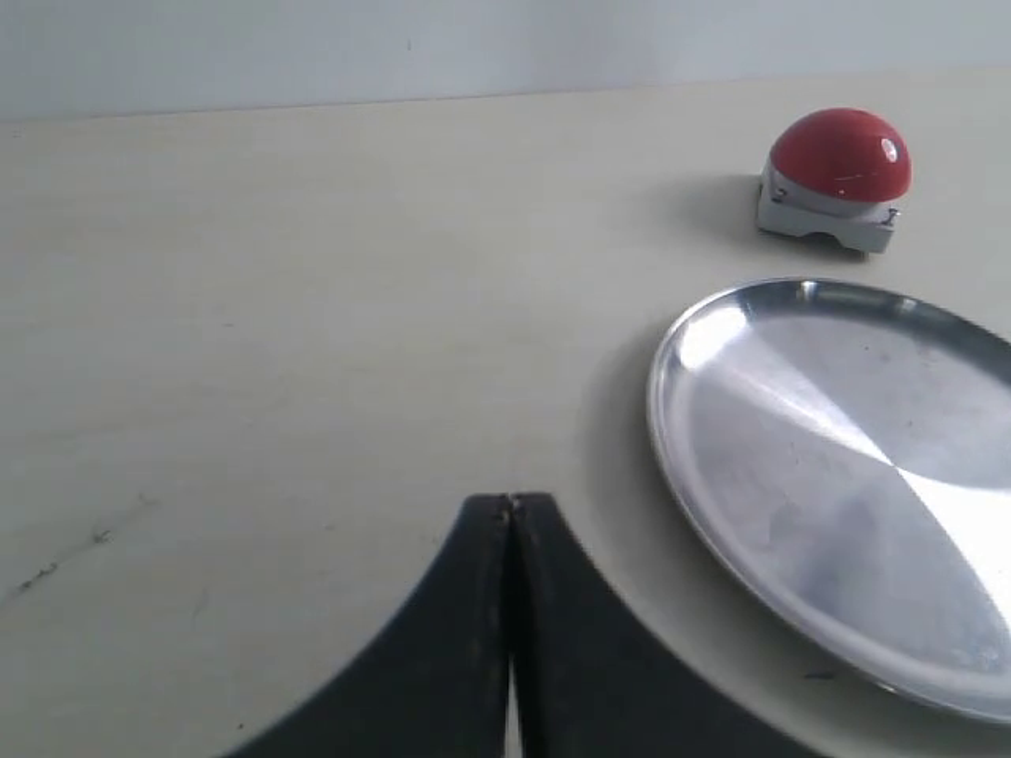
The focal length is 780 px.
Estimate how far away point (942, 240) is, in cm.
55.8
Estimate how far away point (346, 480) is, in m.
0.348
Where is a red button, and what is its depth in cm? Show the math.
Location: (839, 155)
Endpoints: (823, 235), (851, 108)
Size in the image = √((851 − 823)² + (235 − 108)²) = 130 px
Physical size ≈ 8.7 cm
Distance from the camera = focal length × physical size ÷ size in the image = 780 × 8.7 ÷ 130 = 52.2 cm
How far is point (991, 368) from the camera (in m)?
0.452
